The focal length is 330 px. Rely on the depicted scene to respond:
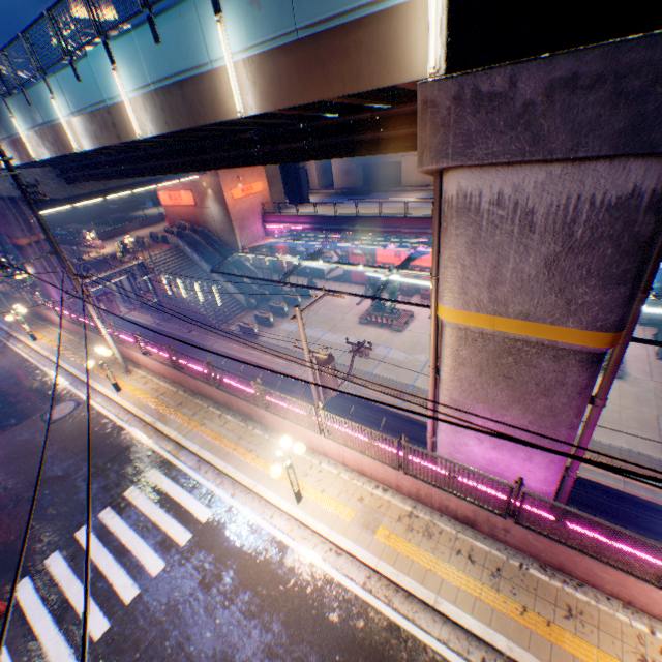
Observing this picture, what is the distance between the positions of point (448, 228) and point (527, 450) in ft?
18.9

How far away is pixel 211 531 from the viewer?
9.20m

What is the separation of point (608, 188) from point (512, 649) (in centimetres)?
826

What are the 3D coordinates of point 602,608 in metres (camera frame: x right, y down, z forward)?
(5.41, 5.53, 6.59)

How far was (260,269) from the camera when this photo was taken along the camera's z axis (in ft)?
132

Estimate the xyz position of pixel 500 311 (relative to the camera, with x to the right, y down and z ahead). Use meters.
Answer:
(3.40, -0.39, 6.66)

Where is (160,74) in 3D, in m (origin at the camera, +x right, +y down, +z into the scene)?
(-4.83, -7.26, 9.39)

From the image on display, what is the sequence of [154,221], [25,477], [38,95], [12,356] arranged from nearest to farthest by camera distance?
1. [25,477]
2. [38,95]
3. [12,356]
4. [154,221]

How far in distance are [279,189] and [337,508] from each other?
43.0 meters

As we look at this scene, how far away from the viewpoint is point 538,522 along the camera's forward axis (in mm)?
6762

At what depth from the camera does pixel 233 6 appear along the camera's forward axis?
728cm

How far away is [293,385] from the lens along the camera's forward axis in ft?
80.0

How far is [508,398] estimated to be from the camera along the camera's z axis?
7641 mm

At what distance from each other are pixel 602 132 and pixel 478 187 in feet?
5.59

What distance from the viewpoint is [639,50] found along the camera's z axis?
4008 millimetres

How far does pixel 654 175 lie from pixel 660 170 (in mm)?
77

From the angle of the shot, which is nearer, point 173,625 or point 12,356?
point 173,625

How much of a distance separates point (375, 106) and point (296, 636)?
13034mm

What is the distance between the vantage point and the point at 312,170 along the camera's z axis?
5500 centimetres

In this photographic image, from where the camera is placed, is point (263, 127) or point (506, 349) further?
point (263, 127)

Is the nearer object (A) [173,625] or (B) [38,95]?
(A) [173,625]

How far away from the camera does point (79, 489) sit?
36.0 ft

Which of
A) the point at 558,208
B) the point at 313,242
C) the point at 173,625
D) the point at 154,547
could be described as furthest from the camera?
the point at 313,242
